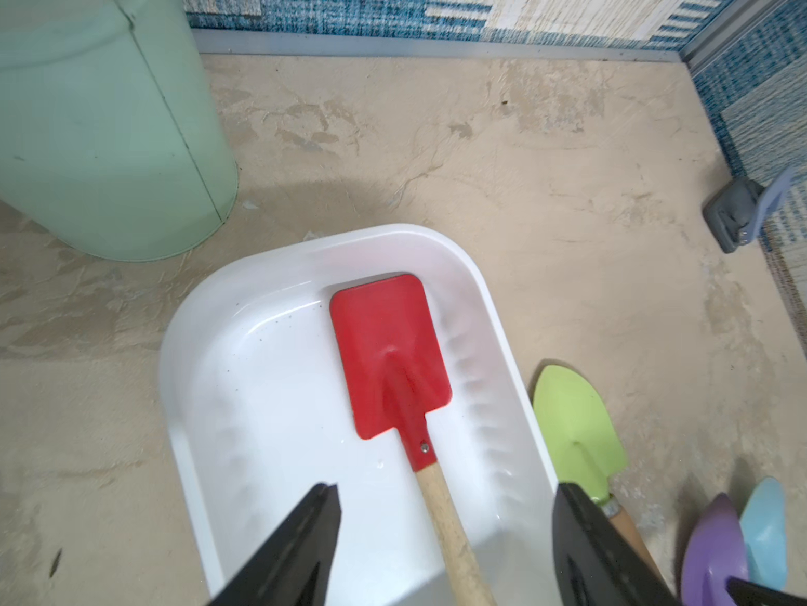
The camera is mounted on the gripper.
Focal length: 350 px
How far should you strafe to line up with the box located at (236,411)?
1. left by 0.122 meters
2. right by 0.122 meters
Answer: 1. left by 0.122 meters
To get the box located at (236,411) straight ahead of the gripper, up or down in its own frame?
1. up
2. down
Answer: 2. down
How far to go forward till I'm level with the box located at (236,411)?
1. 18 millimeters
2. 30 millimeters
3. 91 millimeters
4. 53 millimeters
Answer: 3. 91 millimeters
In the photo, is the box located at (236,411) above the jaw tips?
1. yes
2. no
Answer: 1. yes
